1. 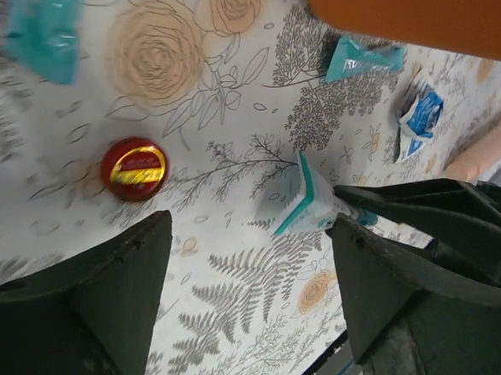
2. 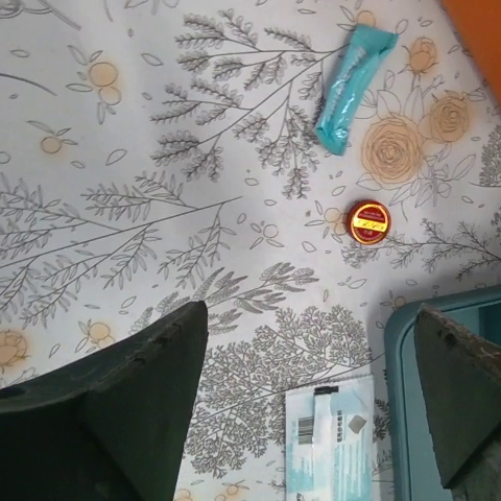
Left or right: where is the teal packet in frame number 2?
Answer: Right
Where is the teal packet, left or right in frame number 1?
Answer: Left
